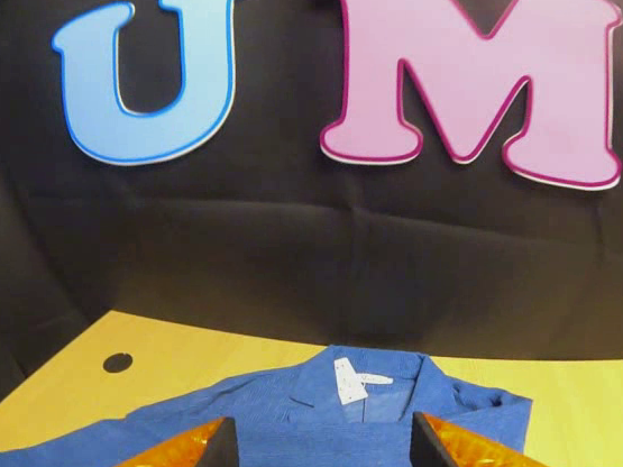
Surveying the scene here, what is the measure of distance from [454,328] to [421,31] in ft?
1.46

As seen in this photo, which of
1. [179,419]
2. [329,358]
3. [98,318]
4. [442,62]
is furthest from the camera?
[98,318]

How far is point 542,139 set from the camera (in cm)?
33.3

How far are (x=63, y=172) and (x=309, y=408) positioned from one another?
564 mm

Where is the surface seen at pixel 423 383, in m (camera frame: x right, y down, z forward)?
(0.152, 0.225, 0.426)

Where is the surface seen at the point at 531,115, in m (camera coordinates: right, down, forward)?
(0.240, -0.159, 0.326)

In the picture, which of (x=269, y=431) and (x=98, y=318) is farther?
(x=98, y=318)

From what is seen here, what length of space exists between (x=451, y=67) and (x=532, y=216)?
0.715 feet

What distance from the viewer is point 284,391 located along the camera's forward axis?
42.5 centimetres

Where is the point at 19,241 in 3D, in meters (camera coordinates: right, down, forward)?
(-0.596, -0.008, 0.555)

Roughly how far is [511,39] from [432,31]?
0.292ft

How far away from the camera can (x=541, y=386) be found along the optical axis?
1.336 ft

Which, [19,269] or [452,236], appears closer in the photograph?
[452,236]

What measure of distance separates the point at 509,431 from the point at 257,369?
36.2 centimetres

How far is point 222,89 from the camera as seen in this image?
401mm

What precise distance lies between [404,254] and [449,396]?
0.22 meters

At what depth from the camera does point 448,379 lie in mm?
431

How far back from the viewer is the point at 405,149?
38.8cm

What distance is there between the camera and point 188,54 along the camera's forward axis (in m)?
0.39

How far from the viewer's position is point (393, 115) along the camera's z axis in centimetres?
37.4

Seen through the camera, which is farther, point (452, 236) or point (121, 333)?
point (121, 333)

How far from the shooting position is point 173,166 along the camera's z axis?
45.9cm

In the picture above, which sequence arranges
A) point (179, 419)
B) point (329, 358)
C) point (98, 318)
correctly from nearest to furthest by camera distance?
point (179, 419) → point (329, 358) → point (98, 318)
